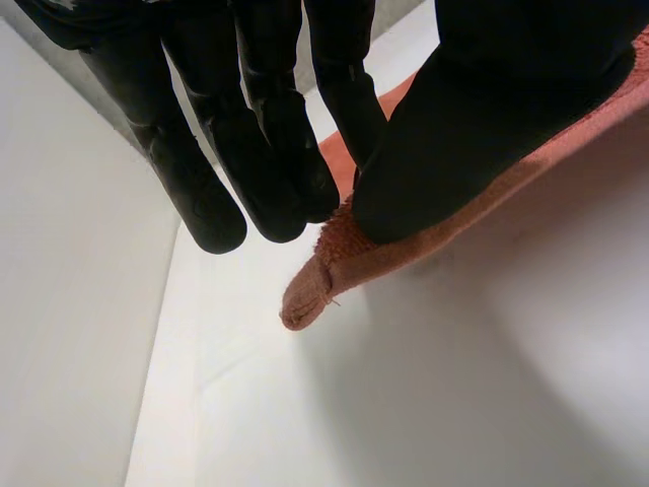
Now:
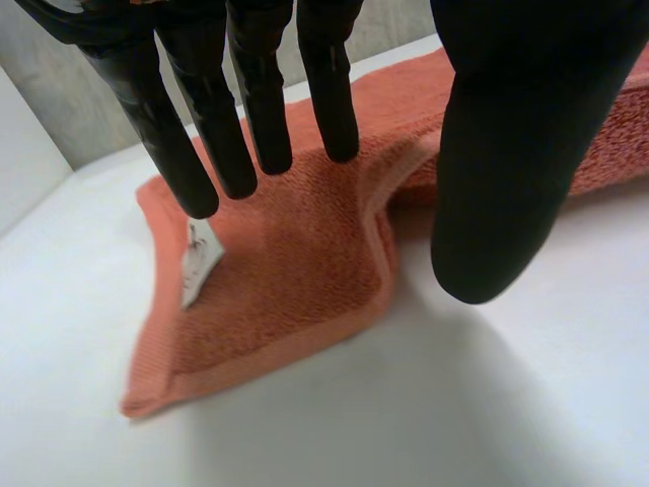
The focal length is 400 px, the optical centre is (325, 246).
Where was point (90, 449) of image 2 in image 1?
[376, 337]
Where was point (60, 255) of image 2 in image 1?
[241, 253]
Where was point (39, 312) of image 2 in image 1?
[264, 289]
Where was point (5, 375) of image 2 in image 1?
[279, 324]
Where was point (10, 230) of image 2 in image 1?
[173, 251]
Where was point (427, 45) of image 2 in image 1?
out of view
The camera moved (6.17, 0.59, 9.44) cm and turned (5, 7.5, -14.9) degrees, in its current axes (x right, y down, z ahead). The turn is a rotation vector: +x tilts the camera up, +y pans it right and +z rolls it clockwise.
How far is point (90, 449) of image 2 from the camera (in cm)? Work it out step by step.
In image 1: (376, 337)
Lens distortion: small
Without the rotation = (376, 337) rotated by (-5, -7.5, 14.9) degrees = (294, 377)
Shift in x = 294 - 90 = 204 px
Pixels from centre = 294 - 325 = -31 px
Depth = (focal length · move right - pixels from centre · move ahead) / shift = (400 · 6.17 - (-31) · 9.44) / 204 = (2468 - (-292.64)) / 204 = 2760.64 / 204 = 13.5 cm
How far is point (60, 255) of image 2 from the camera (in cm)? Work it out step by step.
In image 1: (241, 253)
Lens distortion: small
Without the rotation = (241, 253) rotated by (-5, -7.5, 14.9) degrees = (181, 259)
Shift in x = 181 - 60 = 121 px
Pixels from centre = 181 - 325 = -144 px
Depth = (focal length · move right - pixels from centre · move ahead) / shift = (400 · 6.17 - (-144) · 9.44) / 121 = (2468 - (-1359.36)) / 121 = 3827.36 / 121 = 31.6 cm
